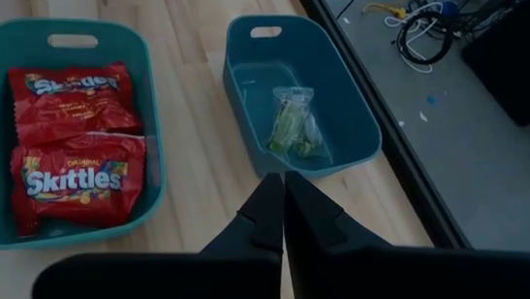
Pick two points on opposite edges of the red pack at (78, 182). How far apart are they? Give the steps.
True size ≈ 5.7 cm
Edges: (74, 137), (83, 224)
Size in pixels = √((83 - 74)² + (224 - 137)²) = 87 px
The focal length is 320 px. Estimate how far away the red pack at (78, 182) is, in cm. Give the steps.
Distance from the camera = focal length · true size / size in pixels = 320 · 5.7 / 87 = 21.0 cm
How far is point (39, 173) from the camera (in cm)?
19.5
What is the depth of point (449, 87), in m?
1.85
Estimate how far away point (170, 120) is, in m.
0.28
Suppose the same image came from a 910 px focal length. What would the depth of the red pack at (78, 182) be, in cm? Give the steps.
Distance from the camera = focal length · true size / size in pixels = 910 · 5.7 / 87 = 59.6 cm
